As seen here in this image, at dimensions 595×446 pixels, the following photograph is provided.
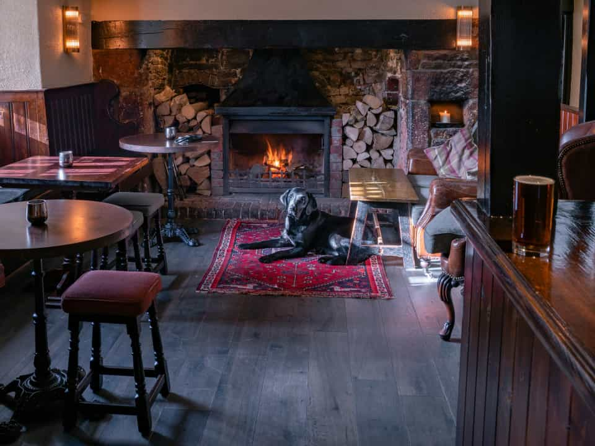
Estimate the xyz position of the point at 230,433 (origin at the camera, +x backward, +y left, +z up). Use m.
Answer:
(-2.64, 0.26, -0.80)

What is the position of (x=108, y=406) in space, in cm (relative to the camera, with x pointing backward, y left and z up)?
(-261, 71, -69)

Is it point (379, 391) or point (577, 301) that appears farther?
point (379, 391)

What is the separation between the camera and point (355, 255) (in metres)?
4.74

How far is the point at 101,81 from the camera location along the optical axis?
5.91m

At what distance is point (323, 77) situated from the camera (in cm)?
638

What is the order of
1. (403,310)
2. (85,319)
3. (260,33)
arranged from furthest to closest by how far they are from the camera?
(260,33) → (403,310) → (85,319)

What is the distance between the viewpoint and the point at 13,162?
16.6 feet

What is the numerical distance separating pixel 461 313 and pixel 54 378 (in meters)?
2.21

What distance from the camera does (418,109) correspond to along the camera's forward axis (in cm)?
558

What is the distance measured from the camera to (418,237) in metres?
4.32

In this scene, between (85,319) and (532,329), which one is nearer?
(532,329)

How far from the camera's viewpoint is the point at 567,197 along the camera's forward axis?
2.46 meters

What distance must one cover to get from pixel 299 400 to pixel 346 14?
360cm

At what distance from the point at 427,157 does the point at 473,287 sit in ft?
10.3

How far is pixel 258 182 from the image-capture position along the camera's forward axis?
245 inches

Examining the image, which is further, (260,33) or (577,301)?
(260,33)

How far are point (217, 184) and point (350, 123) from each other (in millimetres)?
1322

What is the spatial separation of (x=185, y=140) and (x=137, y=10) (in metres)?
1.51

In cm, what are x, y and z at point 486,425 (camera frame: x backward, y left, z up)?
(-179, -49, -53)

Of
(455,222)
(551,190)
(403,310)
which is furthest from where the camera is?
(403,310)

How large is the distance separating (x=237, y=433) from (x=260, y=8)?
12.7 ft

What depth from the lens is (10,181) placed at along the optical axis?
3963 mm
